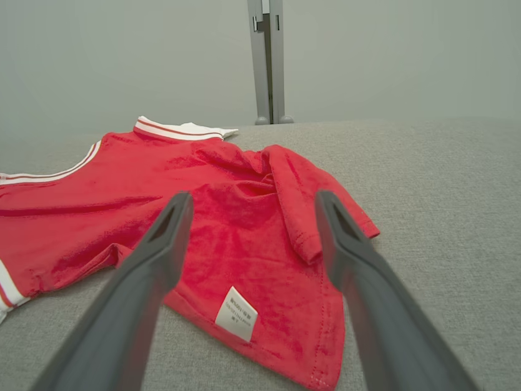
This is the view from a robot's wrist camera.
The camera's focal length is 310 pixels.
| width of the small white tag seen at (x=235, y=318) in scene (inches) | 1.0 |
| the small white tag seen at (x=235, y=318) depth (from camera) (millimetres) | 194 |
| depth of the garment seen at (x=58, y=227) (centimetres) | 31.8 |
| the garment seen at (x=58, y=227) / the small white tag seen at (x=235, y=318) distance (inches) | 9.0 |
